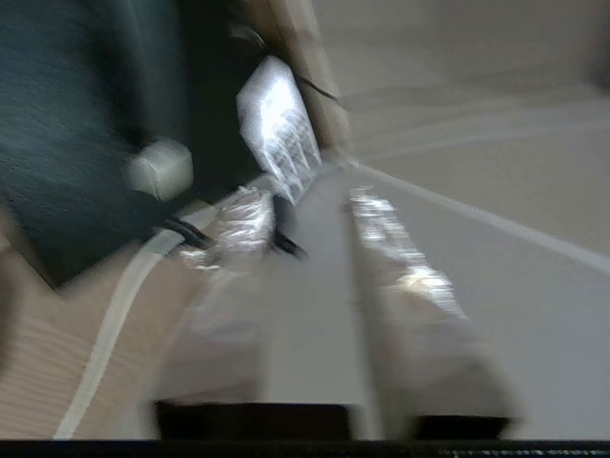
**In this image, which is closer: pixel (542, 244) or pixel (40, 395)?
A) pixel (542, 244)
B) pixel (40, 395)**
B

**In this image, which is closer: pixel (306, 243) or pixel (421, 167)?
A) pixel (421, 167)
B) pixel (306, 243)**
A

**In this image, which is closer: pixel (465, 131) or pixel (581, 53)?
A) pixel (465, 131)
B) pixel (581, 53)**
B

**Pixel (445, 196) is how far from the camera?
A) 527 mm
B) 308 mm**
A

